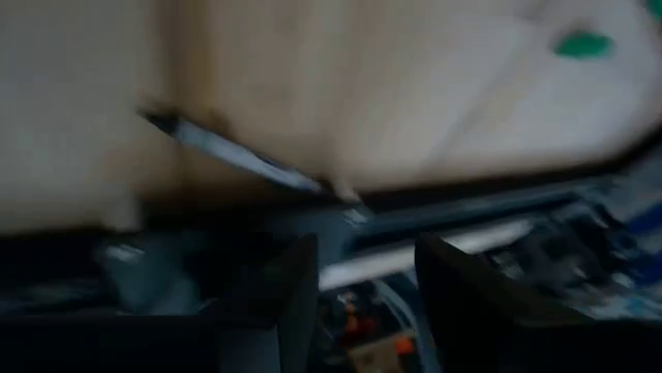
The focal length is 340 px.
the spot at <477, 152> distance from lens ... 212 millimeters
closest to lens, the spot at <100, 177> or the spot at <579, 57> ... The spot at <100, 177>
which farther the spot at <626, 145> vs the spot at <272, 59> ... The spot at <626, 145>
measured depth of the spot at <261, 96> ... 118 millimeters
lens-to-spot at <82, 125> distance ... 103 millimeters
